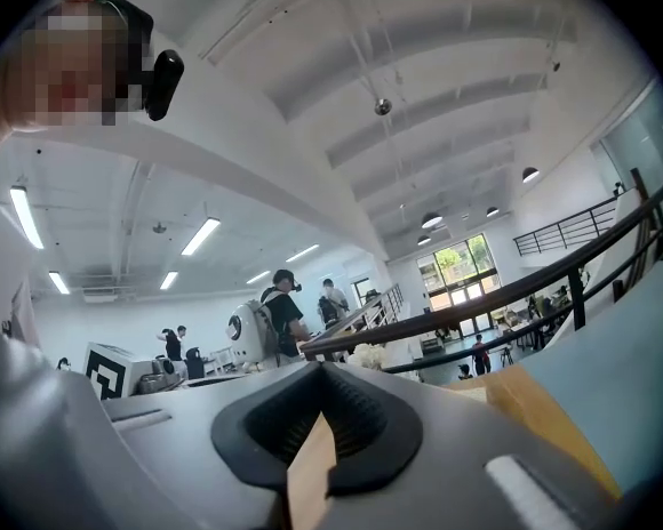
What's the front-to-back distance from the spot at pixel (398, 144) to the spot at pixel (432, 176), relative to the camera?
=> 0.77 metres
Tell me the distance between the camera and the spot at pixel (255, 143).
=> 1.09 metres
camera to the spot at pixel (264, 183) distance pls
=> 1.13 metres
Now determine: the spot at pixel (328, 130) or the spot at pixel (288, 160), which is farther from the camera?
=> the spot at pixel (328, 130)
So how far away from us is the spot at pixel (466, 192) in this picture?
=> 3.76 metres
